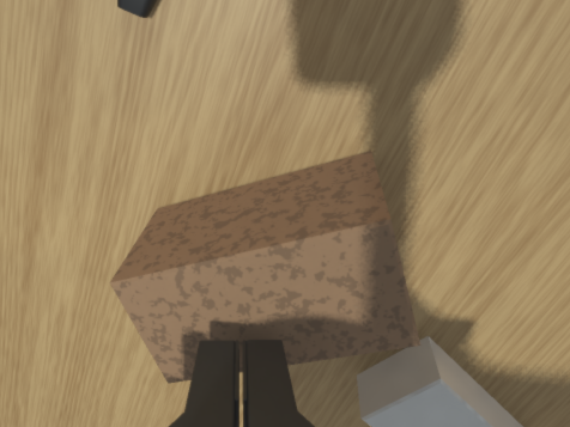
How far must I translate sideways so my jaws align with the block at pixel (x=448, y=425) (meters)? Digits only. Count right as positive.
+0.075
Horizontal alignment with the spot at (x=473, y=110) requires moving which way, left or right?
right
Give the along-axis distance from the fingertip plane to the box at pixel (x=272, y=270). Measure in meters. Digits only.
0.009
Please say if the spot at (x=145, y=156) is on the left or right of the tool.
left
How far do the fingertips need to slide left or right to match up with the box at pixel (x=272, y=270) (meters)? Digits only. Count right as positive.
+0.008
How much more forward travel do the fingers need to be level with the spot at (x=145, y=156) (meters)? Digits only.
0.062
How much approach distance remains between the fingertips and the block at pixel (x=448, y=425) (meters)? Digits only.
0.014
